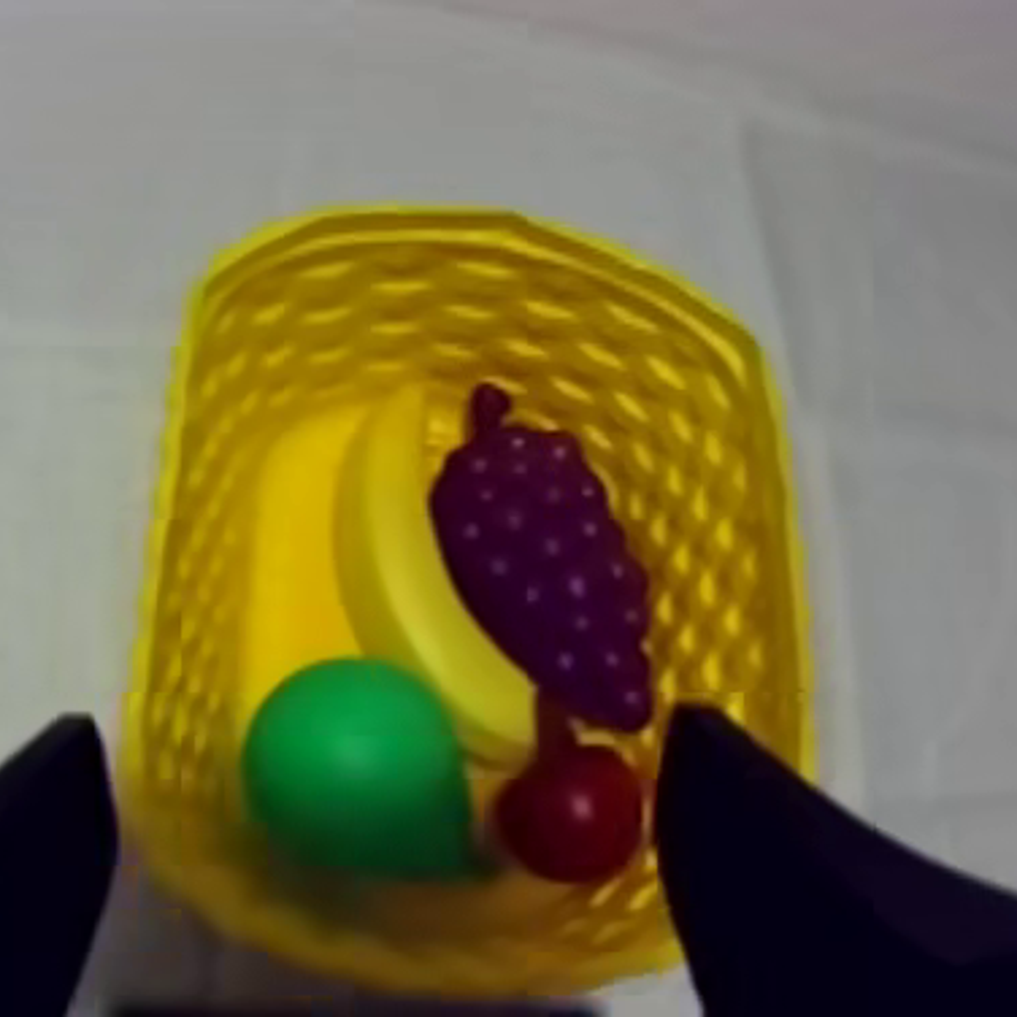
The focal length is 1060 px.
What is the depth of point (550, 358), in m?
0.37
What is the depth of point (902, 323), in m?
0.47
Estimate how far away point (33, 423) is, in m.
0.37
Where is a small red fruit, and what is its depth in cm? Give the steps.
Position in the image: (572, 815)
Edges: (540, 874), (608, 747)
Span in pixels = √((608 − 540)² + (874 − 747)²) = 144 px
Physical span ≈ 4.6 cm
Depth = focal length × physical span ÷ span in pixels = 1060 × 4.6 ÷ 144 = 33.9 cm
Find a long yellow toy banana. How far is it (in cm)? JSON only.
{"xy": [396, 582], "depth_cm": 33.6}
